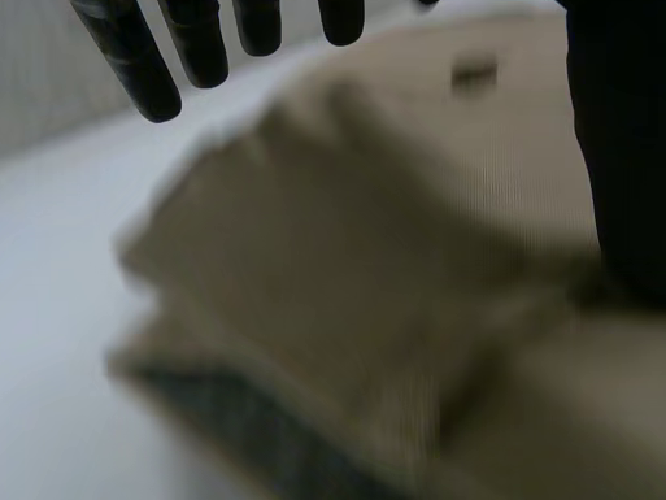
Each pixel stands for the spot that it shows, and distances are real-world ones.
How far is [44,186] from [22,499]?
33.5 centimetres

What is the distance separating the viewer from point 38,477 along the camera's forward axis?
28.2cm

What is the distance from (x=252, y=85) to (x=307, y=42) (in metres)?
0.14

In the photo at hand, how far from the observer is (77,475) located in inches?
11.02

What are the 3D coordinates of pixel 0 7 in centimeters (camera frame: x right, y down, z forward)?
(-34.0, -24.9, 52.7)

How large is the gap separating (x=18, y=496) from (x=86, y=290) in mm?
153

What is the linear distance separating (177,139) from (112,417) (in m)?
0.32

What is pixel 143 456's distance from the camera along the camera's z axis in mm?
283

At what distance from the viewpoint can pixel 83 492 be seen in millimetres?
272

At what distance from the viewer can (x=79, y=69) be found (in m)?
0.58

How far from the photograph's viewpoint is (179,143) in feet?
1.75

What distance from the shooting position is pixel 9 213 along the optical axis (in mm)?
486

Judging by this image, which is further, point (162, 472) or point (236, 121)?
point (236, 121)

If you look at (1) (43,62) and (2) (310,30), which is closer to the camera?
(1) (43,62)

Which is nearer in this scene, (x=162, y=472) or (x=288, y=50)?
(x=162, y=472)

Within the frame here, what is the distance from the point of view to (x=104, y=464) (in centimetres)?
28.3

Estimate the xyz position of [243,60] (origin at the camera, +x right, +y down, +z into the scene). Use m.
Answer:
(-0.118, -0.252, 0.673)
